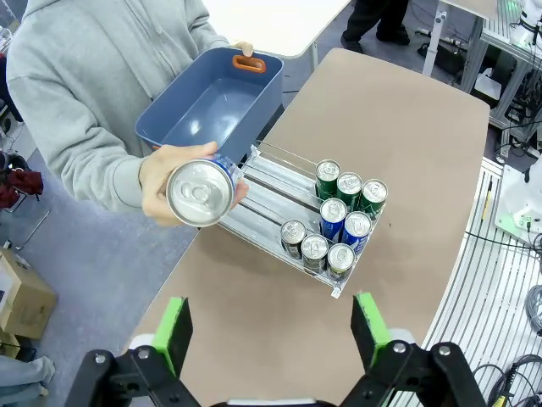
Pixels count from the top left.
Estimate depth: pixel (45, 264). 182.0 cm
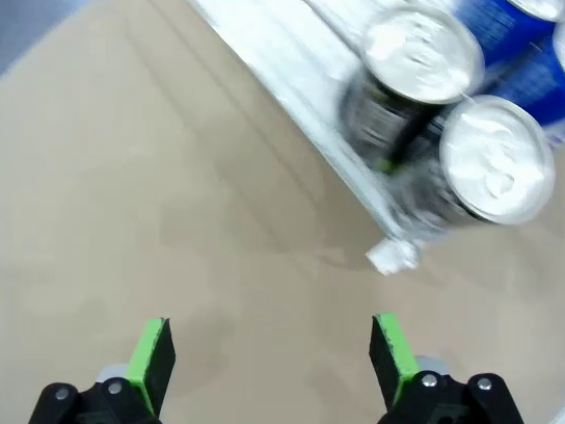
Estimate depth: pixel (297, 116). 26.3 cm
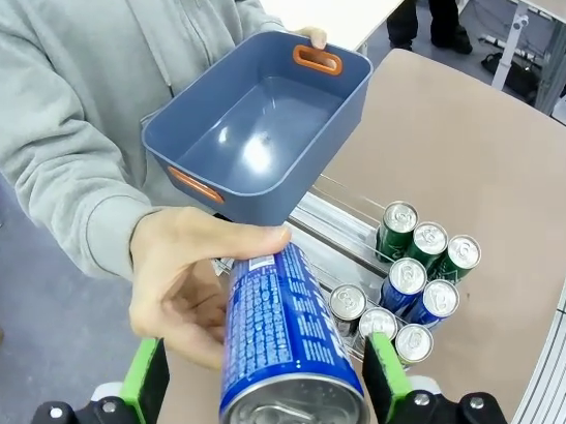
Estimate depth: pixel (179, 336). 20.9 cm
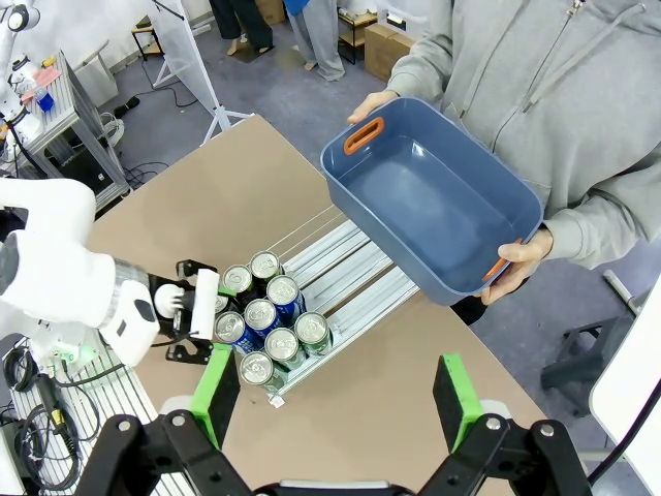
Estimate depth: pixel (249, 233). 80.8 cm
